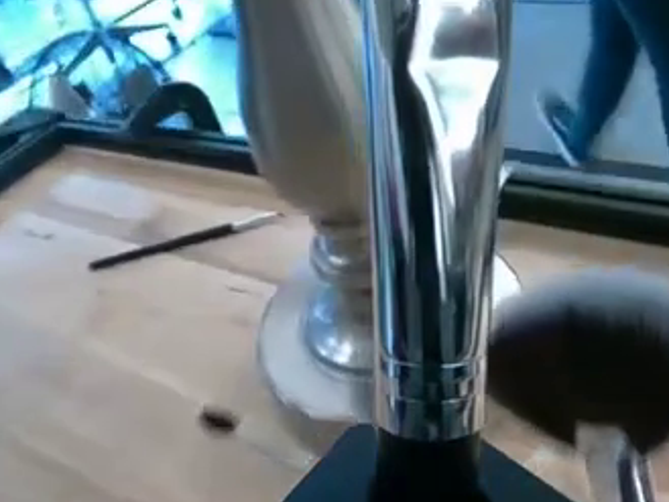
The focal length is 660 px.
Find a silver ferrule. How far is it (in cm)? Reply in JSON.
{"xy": [434, 21], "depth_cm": 6.7}
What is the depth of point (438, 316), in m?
0.07
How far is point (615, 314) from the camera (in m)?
0.14
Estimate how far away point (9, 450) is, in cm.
34.7
